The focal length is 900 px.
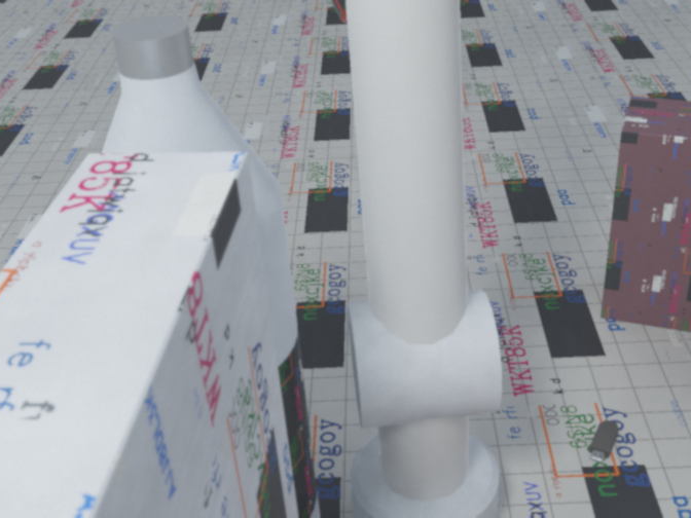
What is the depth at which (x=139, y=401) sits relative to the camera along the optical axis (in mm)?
216

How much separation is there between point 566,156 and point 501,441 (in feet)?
1.36

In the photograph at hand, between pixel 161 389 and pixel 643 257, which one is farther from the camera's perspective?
pixel 643 257

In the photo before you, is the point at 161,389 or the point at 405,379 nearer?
the point at 161,389

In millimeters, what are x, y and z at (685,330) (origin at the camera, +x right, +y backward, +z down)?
(254, -665, 53)

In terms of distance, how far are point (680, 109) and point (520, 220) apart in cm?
21.6

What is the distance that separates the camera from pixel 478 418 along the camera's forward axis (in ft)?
1.98

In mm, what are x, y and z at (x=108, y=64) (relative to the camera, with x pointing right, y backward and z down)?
(-318, -1218, -262)

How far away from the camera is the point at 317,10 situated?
1.36 m

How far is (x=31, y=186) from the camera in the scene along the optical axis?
93.2 centimetres

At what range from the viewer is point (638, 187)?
2.025 feet

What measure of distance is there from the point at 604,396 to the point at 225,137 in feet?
1.18

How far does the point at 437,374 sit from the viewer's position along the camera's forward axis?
0.45 meters

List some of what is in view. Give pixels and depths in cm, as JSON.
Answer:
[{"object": "plug", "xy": [604, 440], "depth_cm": 57.0}, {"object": "box", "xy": [685, 213], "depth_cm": 61.5}]

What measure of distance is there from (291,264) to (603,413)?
29.9 cm

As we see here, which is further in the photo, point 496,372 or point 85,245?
point 496,372

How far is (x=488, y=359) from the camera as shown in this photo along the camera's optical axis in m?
0.45

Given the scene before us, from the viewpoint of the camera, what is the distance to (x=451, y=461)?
1.613ft
